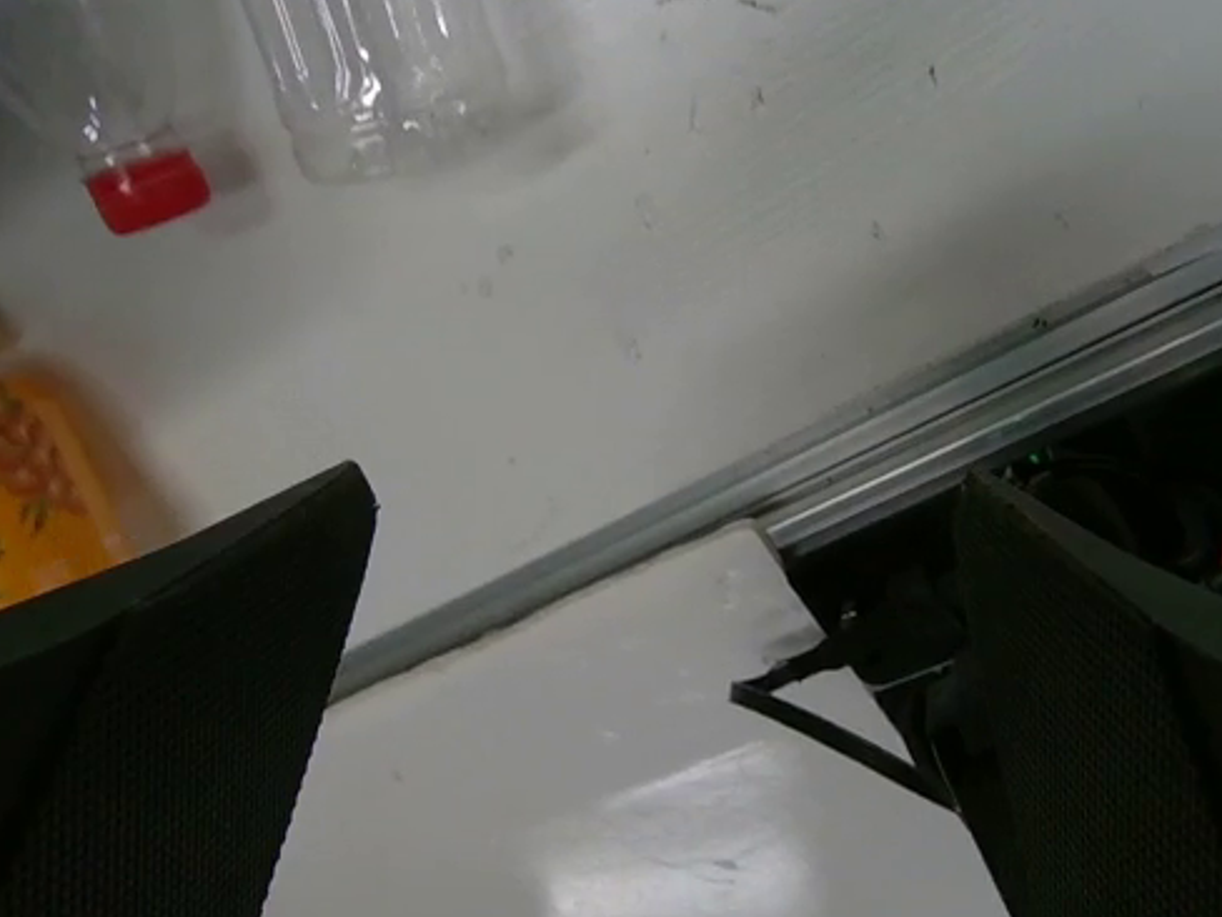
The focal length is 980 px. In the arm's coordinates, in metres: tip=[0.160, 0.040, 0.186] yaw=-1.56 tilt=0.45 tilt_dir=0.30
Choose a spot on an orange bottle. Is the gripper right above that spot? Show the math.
Orange bottle: at (8, 519)
Going straight down, the gripper lands at: (762, 181)
Offset right in the picture ≈ -0.247 m
Offset up in the picture ≈ -0.110 m
Picture right, in the arm's axes = (cos(yaw), sin(yaw)) = (cos(-1.56), sin(-1.56)) = (0.011, -1.000)
Picture up, in the arm's axes = (-sin(yaw), cos(yaw)) = (1.000, 0.011)
Move = offset right · picture right + offset up · picture up = -0.247 · (0.011, -1.000) + (-0.110) · (1.000, 0.011) = (-0.113, 0.246) m
New position = tip + move = (0.160, 0.040) + (-0.113, 0.246) = (0.047, 0.286) m
Length of the move = √((-0.113)² + 0.246²) = 0.271 m
Lined up (within 0.02 m)? 0.271 ≥ 0.02, so no
